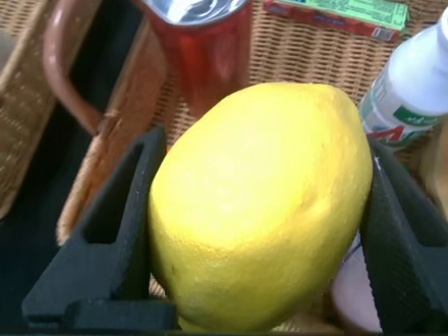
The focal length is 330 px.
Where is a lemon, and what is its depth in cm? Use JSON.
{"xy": [261, 187], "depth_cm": 7.9}
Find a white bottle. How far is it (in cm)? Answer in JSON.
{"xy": [426, 86], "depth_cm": 18.1}
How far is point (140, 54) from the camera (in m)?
0.255
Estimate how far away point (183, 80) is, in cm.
21.9
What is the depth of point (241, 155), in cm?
8.4
